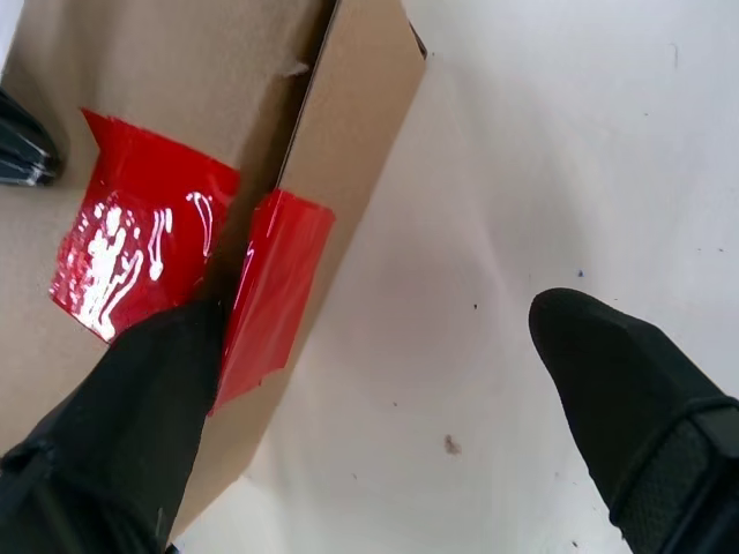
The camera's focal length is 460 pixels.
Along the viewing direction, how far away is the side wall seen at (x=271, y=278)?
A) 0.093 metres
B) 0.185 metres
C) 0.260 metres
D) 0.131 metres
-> A)
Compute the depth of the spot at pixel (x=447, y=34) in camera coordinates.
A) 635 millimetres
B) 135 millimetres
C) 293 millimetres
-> B)
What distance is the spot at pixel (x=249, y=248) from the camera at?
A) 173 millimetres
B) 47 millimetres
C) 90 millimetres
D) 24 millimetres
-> C)
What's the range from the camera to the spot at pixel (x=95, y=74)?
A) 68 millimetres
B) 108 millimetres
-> B)
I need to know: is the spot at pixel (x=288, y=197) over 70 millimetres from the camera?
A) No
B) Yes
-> B)
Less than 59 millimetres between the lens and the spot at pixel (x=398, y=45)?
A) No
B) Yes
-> A)
